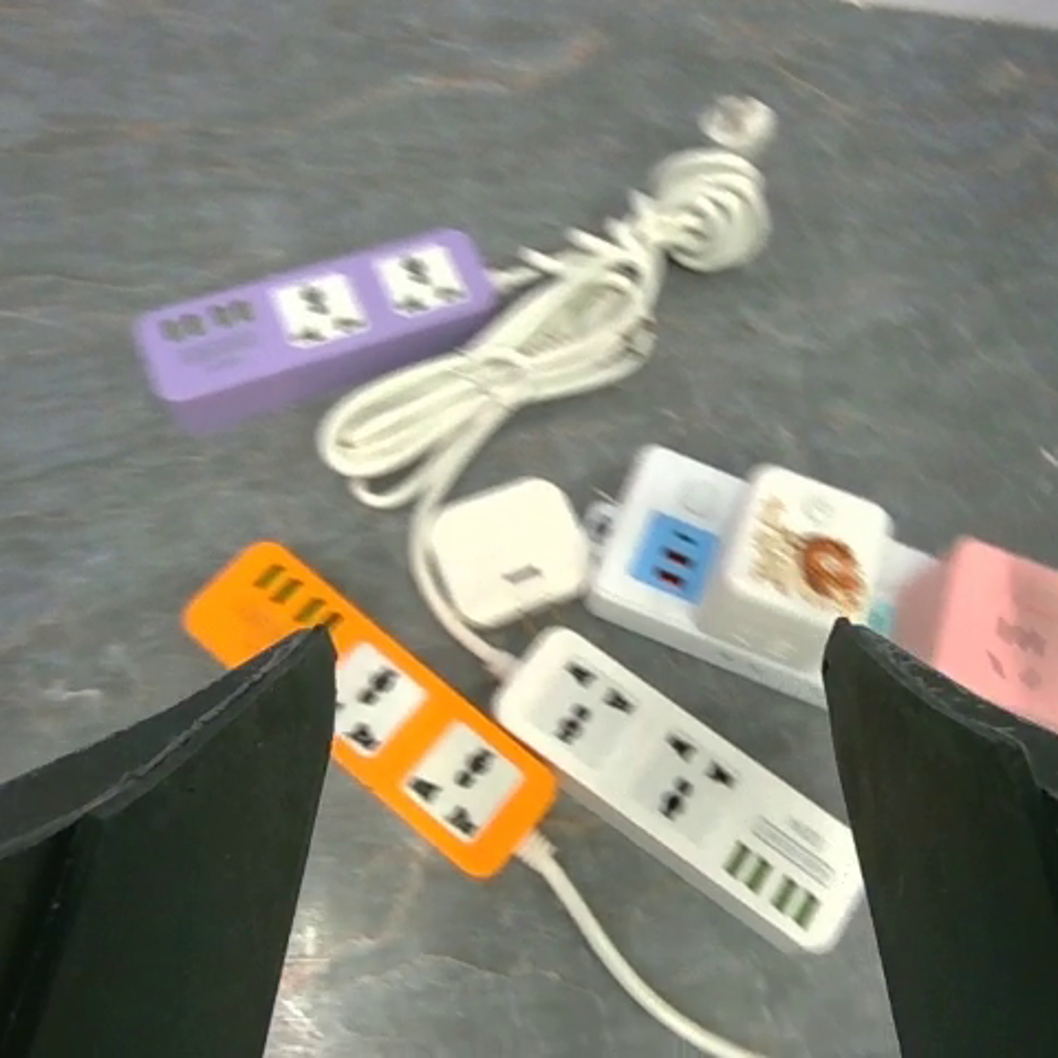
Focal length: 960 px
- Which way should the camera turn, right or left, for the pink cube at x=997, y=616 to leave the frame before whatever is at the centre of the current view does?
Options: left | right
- left
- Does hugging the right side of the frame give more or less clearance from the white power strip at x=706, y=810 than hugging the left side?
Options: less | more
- less
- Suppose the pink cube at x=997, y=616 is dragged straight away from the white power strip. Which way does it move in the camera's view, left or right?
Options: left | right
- right
